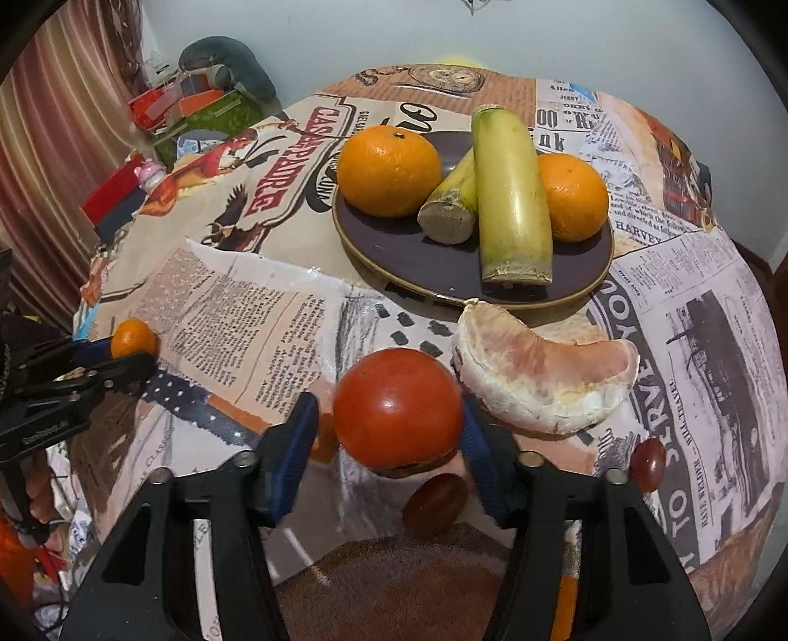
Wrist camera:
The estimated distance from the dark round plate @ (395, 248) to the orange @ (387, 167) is 0.047 metres.
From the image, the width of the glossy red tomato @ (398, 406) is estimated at 0.045 metres.
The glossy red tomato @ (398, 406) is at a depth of 0.094 metres.
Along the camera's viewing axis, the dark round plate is 0.174 metres out.
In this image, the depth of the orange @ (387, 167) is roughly 0.154 metres.
